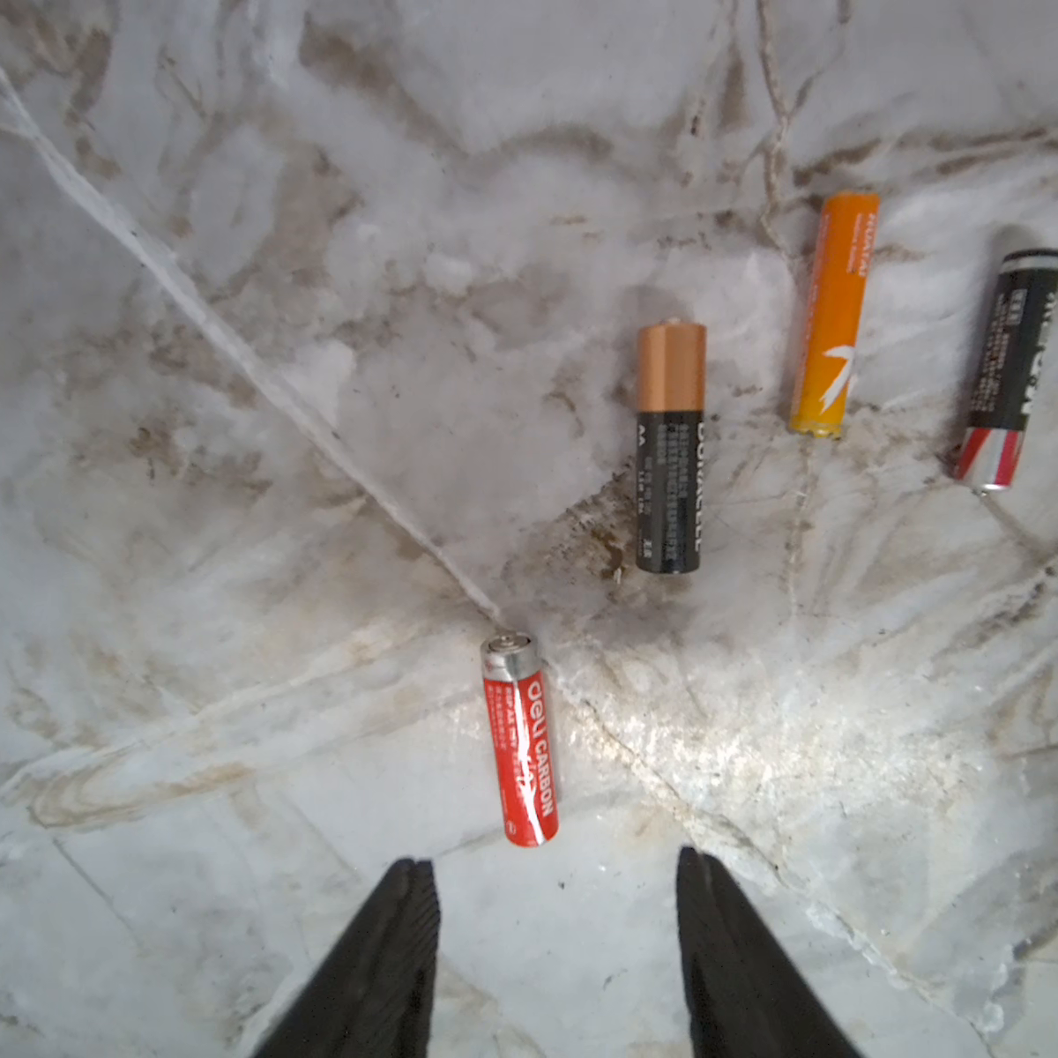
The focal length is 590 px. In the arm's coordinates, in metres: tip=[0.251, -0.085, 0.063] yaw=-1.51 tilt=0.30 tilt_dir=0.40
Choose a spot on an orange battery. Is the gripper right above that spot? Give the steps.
Orange battery: at (848, 211)
Where the gripper would land: (583, 721)
Error right in the picture ≈ 0.051 m
Error up in the picture ≈ 0.106 m
Picture right, in the arm's axes = (cos(yaw), sin(yaw)) = (cos(-1.51), sin(-1.51)) = (0.061, -0.998)
Picture up, in the arm's axes = (-sin(yaw), cos(yaw)) = (0.998, 0.061)
Move = error right × picture right + error up × picture up = 0.051 × (0.061, -0.998) + 0.106 × (0.998, 0.061) = (0.109, -0.044) m
New position = tip + move = (0.251, -0.085) + (0.109, -0.044) = (0.360, -0.129) m
Length of the move = √(0.109² + (-0.044)²) = 0.118 m
Lined up (within 0.02 m)? 0.118 ≥ 0.02, so no
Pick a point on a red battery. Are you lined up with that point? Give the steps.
Red battery: at (513, 677)
Where the gripper would land: (583, 721)
Error right in the picture ≈ -0.016 m
Error up in the picture ≈ 0.014 m
Picture right, in the arm's axes = (cos(yaw), sin(yaw)) = (cos(-1.51), sin(-1.51)) = (0.061, -0.998)
Picture up, in the arm's axes = (-sin(yaw), cos(yaw)) = (0.998, 0.061)
Move = error right × picture right + error up × picture up = -0.016 × (0.061, -0.998) + 0.014 × (0.998, 0.061) = (0.013, 0.017) m
New position = tip + move = (0.251, -0.085) + (0.013, 0.017) = (0.264, -0.068) m
Length of the move = √(0.013² + 0.017²) = 0.021 m
Lined up (within 0.02 m)? 0.021 ≥ 0.02, so no
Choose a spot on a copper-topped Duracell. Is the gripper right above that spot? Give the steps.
Copper-topped Duracell: at (672, 343)
Where the gripper would land: (583, 721)
Error right in the picture ≈ 0.018 m
Error up in the picture ≈ 0.083 m
Picture right, in the arm's axes = (cos(yaw), sin(yaw)) = (cos(-1.51), sin(-1.51)) = (0.061, -0.998)
Picture up, in the arm's axes = (-sin(yaw), cos(yaw)) = (0.998, 0.061)
Move = error right × picture right + error up × picture up = 0.018 × (0.061, -0.998) + 0.083 × (0.998, 0.061) = (0.084, -0.013) m
New position = tip + move = (0.251, -0.085) + (0.084, -0.013) = (0.335, -0.098) m
Length of the move = √(0.084² + (-0.013)²) = 0.085 m
Lined up (within 0.02 m)? 0.085 ≥ 0.02, so no
